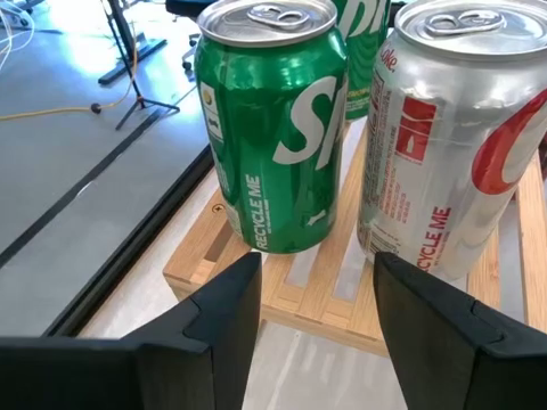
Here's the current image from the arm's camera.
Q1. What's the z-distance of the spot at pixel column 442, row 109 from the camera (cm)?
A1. 11.6

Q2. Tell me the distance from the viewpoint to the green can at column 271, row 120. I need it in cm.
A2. 14.2

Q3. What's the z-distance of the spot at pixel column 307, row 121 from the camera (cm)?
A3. 14.5

